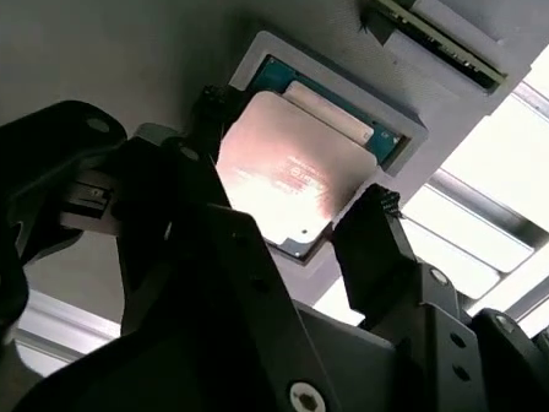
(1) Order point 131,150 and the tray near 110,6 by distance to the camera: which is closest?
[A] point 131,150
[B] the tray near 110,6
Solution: [A]
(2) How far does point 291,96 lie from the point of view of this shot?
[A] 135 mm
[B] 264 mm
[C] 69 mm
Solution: [A]
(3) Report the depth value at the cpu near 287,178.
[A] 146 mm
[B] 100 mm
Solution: [A]
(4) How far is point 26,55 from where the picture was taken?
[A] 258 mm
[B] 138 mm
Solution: [B]
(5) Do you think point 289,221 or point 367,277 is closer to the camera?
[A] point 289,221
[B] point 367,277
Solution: [B]
